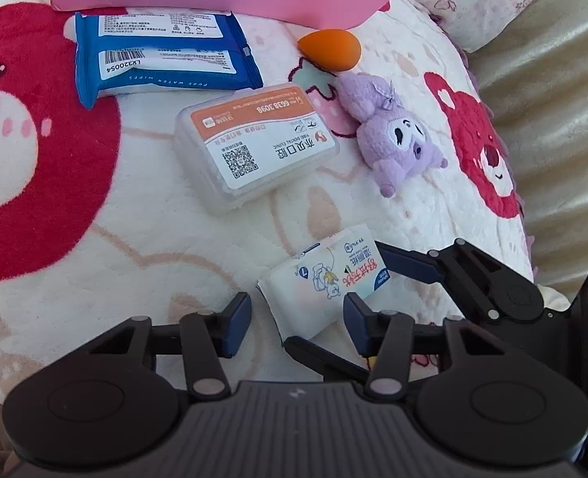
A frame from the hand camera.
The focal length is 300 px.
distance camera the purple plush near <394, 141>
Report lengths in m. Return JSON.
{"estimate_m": 0.205}

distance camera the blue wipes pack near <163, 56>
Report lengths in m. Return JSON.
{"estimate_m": 0.142}

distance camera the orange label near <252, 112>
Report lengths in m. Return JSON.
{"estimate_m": 0.155}

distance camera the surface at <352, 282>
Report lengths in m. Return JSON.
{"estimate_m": 0.178}

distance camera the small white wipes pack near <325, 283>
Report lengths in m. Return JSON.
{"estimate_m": 0.169}

